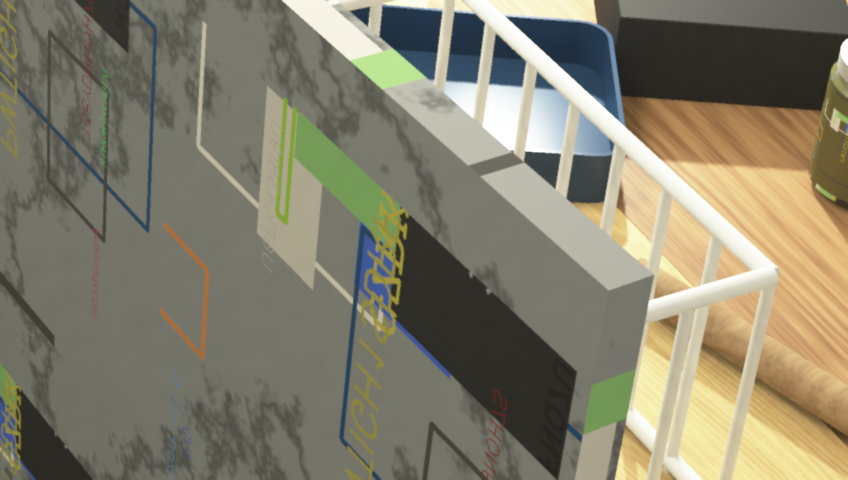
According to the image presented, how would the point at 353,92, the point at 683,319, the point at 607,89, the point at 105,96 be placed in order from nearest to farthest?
the point at 353,92, the point at 105,96, the point at 683,319, the point at 607,89

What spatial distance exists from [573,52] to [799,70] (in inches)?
6.27

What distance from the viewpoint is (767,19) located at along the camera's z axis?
1.675m

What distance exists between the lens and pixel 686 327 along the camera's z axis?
122.8 cm

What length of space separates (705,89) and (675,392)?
48.2 cm

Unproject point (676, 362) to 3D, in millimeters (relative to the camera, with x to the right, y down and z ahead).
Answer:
(130, 63, 1242)

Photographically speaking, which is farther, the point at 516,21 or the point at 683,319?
the point at 516,21

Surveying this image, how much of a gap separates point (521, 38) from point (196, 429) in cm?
37.7

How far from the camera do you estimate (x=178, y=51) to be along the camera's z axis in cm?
104.6

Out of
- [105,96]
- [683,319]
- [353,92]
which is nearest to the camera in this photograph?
[353,92]

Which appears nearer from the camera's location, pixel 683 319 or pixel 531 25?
pixel 683 319

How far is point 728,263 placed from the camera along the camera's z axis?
60.82 inches

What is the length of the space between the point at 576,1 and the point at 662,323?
1.272ft

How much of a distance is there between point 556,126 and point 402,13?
0.140 meters

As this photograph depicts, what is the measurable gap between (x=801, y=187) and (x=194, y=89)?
26.82 inches

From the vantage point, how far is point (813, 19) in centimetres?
168.2

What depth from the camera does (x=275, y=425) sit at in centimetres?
106.4

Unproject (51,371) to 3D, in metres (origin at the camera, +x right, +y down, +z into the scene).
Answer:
(-0.196, 0.069, 1.271)

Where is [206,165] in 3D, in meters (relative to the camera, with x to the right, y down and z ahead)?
(-0.095, -0.032, 1.053)

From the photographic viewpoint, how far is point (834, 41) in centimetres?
167.2

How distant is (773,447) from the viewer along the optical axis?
1401mm

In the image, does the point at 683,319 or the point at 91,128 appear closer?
the point at 91,128

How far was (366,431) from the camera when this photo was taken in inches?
39.17
